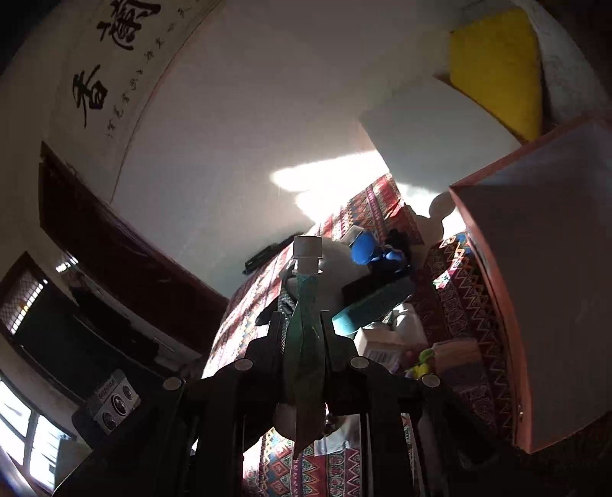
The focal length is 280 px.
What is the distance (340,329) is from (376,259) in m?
0.12

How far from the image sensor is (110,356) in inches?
61.89

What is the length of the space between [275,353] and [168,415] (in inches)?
1.60

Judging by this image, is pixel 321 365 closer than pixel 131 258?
Yes

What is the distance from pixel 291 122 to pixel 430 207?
0.51 meters

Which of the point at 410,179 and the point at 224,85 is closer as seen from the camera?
the point at 410,179

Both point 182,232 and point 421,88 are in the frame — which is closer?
point 421,88

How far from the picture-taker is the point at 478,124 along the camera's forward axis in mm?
333

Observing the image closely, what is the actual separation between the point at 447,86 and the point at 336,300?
0.63 meters

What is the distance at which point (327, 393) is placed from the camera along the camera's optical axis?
0.199ft

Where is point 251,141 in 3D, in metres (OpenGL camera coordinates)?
(-0.158, 0.395, -0.708)

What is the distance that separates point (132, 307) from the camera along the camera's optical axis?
157.8 centimetres

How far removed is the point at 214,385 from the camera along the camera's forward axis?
5.5 cm

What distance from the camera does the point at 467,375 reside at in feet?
0.55

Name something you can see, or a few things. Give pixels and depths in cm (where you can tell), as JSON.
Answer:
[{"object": "thin green pouch", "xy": [304, 337], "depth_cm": 7.5}, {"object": "wall scroll", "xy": [103, 65]}]

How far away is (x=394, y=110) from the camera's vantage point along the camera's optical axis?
0.53 m

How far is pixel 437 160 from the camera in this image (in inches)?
15.58

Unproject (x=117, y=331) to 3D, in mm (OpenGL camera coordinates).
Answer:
(-1701, -671, -1648)
